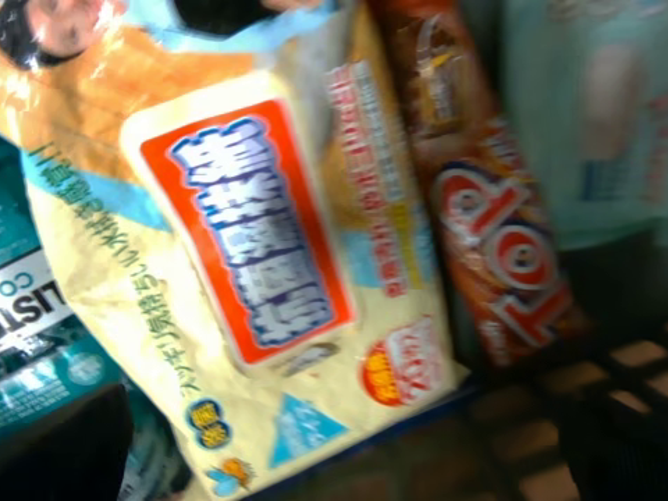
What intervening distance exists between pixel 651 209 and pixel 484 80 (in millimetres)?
101

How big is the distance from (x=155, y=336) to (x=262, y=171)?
6.8 centimetres

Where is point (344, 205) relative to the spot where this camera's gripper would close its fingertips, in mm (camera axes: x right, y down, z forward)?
(2, -49, 55)

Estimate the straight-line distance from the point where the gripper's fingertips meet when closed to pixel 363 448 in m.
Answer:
0.11

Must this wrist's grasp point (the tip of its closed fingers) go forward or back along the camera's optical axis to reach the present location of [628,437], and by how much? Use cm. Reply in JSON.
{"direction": "back", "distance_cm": 2.2}

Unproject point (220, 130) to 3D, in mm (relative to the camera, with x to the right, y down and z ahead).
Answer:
(-32, -34, 130)

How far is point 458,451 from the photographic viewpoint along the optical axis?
7.10 inches

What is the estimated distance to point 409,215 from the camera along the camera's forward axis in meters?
0.16

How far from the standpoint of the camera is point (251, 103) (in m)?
0.13

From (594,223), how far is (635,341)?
0.06m

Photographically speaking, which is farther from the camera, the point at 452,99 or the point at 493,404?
the point at 493,404

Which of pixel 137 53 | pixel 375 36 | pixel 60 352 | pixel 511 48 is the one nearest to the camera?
pixel 137 53

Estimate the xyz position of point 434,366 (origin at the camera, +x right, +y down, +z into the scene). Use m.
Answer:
(0.042, 0.049, 0.188)

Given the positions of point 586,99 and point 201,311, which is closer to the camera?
point 201,311

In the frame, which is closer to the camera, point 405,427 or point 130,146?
point 130,146

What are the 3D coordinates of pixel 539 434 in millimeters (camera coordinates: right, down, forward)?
(82, 74, 178)

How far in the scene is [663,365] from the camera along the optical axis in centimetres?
19.2

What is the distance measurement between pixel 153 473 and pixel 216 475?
0.086ft

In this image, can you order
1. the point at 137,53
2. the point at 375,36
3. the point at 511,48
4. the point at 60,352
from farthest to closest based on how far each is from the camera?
the point at 511,48 > the point at 60,352 > the point at 375,36 > the point at 137,53

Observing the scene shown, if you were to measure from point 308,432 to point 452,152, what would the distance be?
4.90 inches

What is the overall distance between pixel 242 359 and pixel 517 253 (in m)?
0.12

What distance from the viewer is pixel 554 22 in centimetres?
17.7

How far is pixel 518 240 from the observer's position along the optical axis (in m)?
0.19

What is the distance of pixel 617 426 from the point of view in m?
0.08

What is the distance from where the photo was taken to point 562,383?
7.85 inches

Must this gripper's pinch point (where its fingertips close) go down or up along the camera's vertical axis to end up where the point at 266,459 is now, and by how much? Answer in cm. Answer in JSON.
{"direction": "down", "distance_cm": 4.9}

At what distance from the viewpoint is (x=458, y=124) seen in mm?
175
